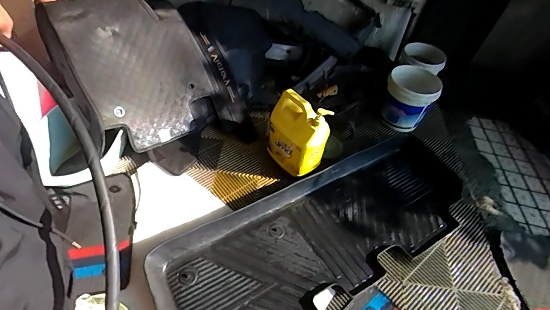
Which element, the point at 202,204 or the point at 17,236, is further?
the point at 202,204

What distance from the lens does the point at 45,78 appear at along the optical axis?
4.793 feet

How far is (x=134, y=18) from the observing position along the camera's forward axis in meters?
1.46

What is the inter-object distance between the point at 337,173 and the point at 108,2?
1.30m

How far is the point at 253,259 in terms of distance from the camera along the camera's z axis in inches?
48.98

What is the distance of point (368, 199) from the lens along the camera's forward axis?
1.55 metres

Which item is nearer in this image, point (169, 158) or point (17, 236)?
point (17, 236)

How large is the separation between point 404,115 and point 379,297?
41.96 inches

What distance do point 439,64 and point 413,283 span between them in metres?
1.37

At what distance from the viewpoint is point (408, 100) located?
5.875 ft

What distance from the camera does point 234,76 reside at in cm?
165.5

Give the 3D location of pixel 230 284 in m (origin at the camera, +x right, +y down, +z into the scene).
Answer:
(-0.159, 0.460, 1.152)

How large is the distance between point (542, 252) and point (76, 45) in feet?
7.73

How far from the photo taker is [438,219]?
1.47m

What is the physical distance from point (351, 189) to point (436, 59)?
1.07 meters

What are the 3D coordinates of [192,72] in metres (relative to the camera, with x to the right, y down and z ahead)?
(-0.400, -0.402, 1.566)

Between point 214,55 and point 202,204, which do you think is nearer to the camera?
point 202,204

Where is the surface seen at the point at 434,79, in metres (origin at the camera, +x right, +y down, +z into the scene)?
(0.914, -0.434, 1.852)

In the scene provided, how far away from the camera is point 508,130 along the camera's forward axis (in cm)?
223.2

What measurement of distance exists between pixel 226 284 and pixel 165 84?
0.93m

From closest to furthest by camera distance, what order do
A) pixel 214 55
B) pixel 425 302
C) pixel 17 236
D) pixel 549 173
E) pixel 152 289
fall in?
pixel 17 236 → pixel 152 289 → pixel 425 302 → pixel 214 55 → pixel 549 173

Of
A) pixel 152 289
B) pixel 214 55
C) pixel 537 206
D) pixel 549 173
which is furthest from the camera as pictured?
pixel 549 173

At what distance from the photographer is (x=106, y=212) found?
445mm
